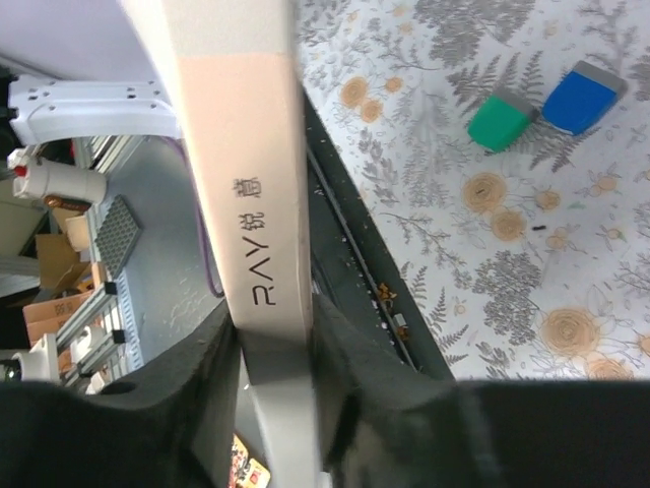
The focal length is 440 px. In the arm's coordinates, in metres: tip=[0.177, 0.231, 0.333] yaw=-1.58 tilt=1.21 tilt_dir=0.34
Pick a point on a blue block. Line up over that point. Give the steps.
Blue block: pixel (586, 94)
Where the gripper would land: (528, 324)
Error right in the image ≈ 0.069 m
Error up in the image ≈ 0.187 m
Image right, in the arm's axes = (cos(yaw), sin(yaw)) = (cos(-1.58), sin(-1.58)) = (-0.009, -1.000)
Image up, in the arm's axes = (-sin(yaw), cos(yaw)) = (1.000, -0.009)
Move = error right × image right + error up × image up = 0.069 × (-0.009, -1.000) + 0.187 × (1.000, -0.009) = (0.186, -0.071) m
New position = tip + move = (0.177, 0.231) + (0.186, -0.071) = (0.363, 0.160) m
Distance to move = √(0.186² + (-0.071)²) = 0.199 m
Lined up before moving (within 0.02 m)? 0.199 ≥ 0.02, so no
